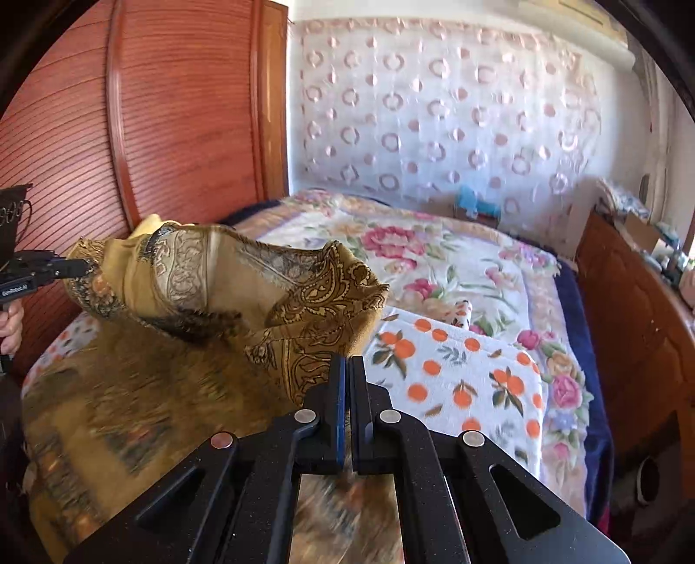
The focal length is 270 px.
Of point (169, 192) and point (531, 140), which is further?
point (531, 140)

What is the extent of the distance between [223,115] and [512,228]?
1.723 meters

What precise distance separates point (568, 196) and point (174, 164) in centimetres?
203.8

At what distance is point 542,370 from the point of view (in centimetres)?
52.0

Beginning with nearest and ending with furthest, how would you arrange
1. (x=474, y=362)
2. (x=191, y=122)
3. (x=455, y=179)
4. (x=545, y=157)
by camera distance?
(x=474, y=362) < (x=191, y=122) < (x=545, y=157) < (x=455, y=179)

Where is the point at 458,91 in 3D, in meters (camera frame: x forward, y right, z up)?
(1.201, 0.667, 1.241)

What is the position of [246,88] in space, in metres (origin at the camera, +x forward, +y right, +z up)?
(0.846, -0.434, 0.885)

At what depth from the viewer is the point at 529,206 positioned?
1374 millimetres

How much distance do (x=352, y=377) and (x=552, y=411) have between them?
59.9 centimetres

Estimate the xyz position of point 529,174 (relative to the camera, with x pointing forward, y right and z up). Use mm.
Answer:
(1273, 1116, 743)

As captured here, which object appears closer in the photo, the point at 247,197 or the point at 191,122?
the point at 191,122

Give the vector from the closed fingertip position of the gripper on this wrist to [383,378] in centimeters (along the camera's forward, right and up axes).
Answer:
(10.3, 3.0, -3.7)

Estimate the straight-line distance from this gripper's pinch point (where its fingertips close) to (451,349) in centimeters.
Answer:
17.0

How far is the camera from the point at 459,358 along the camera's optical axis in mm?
253

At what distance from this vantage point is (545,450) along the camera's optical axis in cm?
35.8

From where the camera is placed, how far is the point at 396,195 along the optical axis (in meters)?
1.798

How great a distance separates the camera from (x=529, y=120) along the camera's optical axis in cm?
108.7

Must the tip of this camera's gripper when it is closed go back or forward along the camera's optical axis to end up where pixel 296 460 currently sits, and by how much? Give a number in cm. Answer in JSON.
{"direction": "back", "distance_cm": 6.8}

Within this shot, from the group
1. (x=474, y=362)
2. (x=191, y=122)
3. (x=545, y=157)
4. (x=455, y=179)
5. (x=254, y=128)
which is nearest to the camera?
(x=474, y=362)

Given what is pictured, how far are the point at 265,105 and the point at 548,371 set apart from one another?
1465 millimetres

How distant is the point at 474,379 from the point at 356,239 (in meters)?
0.812

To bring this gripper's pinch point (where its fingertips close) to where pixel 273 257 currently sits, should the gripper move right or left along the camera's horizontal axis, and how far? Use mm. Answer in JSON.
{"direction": "left", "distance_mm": 58}

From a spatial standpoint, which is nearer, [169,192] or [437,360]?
[437,360]

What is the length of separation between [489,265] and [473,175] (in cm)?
94.6

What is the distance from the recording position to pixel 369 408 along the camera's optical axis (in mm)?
79

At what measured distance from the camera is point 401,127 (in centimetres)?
149.8

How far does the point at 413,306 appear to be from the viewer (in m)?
0.703
